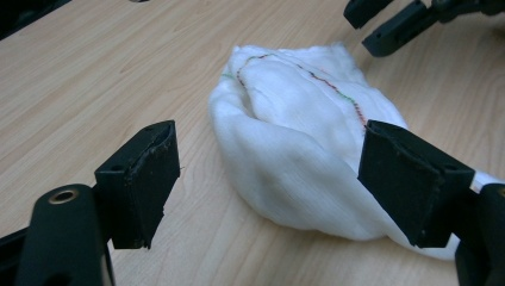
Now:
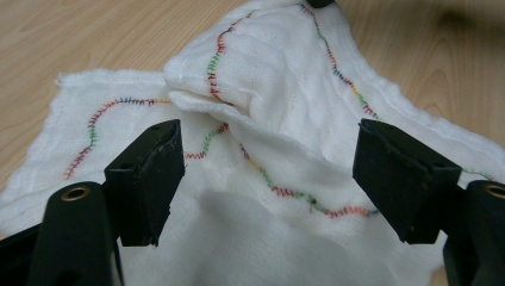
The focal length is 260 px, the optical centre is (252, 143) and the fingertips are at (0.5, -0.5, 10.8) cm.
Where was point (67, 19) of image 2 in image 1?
[202, 22]
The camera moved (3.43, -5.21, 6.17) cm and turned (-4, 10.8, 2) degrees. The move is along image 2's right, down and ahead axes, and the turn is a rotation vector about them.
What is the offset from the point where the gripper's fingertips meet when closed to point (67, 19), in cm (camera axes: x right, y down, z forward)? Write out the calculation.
In image 1: (202, 22)
Lens distortion: small
With the camera's turn undone = (202, 22) rotated by (4, -10.8, -2) degrees = (141, -6)
Parallax in x = 141 - 67 = 74 px
Pixels from centre = 141 - 252 = -111 px
Depth = (focal length × move right - pixels from centre × move ahead) / parallax = (260 × 3.43 - (-111) × 6.17) / 74 = (891.8 - (-684.87)) / 74 = 1576.67 / 74 = 21.3 cm
Right of the camera ≈ -15.4 cm
Down from the camera ≈ -10.3 cm
From the fingertips = (right, down, depth) - fingertips = (-15.4, -10.3, 21.3) - (0.5, -0.5, 10.8) = (-15.9, -9.8, 10.5) cm
Between the fingers? no
